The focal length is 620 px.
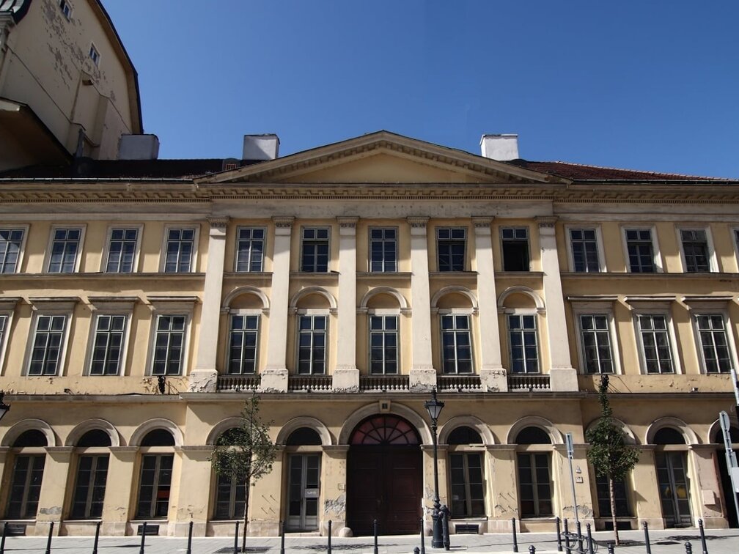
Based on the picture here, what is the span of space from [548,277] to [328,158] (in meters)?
10.1

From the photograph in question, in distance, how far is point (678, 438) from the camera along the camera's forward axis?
73.8 ft

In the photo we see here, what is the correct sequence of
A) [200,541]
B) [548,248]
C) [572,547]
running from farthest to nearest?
1. [548,248]
2. [200,541]
3. [572,547]

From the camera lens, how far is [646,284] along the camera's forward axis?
24422 millimetres

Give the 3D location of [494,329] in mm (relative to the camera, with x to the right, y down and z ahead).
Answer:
(4726, 1979, 23344)

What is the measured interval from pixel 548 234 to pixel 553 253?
33.6 inches

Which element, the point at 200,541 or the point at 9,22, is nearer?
the point at 200,541

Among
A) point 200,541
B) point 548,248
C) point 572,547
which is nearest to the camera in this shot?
point 572,547

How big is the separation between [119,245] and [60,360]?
16.5ft

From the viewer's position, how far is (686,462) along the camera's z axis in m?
22.3

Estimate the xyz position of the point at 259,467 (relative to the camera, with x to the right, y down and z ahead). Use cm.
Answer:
(-342, 591, 1913)

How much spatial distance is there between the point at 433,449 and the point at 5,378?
631 inches

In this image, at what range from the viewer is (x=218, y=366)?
22907 millimetres

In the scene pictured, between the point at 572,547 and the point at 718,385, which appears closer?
the point at 572,547

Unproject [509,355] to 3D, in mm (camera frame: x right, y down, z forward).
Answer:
(5266, 2969, 23281)

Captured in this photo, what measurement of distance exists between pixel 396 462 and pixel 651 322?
11282 mm

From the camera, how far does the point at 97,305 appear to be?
78.6ft

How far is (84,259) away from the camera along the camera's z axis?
2470 cm

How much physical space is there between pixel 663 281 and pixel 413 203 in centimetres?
1040

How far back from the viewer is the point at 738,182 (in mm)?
25515

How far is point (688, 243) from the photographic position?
25374 mm

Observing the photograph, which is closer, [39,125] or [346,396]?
[346,396]

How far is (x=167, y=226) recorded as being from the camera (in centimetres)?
2525
